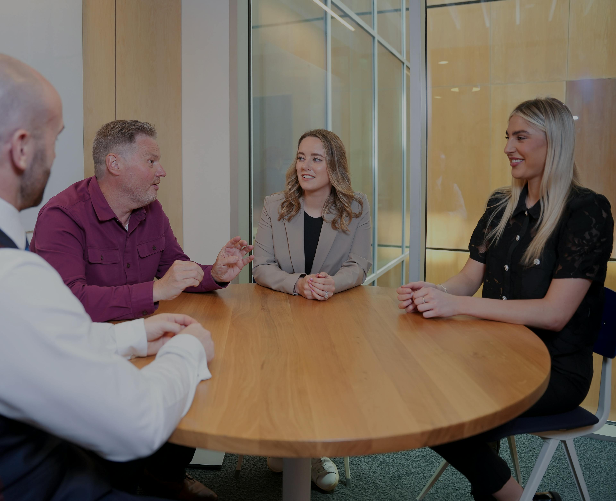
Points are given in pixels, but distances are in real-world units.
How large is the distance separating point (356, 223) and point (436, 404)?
1560mm

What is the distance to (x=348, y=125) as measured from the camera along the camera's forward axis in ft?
13.8

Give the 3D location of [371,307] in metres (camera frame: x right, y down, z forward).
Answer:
(0.25, 0.22, 1.92)

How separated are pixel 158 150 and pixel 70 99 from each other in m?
0.77

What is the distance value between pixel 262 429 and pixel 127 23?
9.62 ft

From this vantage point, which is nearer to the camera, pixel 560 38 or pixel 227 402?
pixel 227 402

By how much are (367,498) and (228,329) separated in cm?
121

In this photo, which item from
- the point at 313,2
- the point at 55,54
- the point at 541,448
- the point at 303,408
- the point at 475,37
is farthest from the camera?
the point at 313,2

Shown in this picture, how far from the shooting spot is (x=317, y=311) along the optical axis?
1.84 metres

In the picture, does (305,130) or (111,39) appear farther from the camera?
(305,130)

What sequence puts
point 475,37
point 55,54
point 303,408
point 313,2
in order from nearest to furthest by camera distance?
point 303,408
point 55,54
point 475,37
point 313,2

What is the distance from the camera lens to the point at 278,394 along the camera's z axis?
1086mm

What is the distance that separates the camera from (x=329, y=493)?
2.29 m

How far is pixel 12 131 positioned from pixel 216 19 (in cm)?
292

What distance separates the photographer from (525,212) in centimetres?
201

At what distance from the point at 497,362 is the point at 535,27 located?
7.91ft

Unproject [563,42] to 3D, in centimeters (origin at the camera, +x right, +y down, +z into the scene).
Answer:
(147, -120, 283)

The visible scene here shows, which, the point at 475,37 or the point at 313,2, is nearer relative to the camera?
the point at 475,37

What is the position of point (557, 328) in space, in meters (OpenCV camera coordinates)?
(0.86, 0.27, 1.70)

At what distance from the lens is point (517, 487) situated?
1.53 metres

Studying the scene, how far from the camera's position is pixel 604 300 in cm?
180

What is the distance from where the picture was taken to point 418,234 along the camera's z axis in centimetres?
328

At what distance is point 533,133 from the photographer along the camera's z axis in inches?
77.0
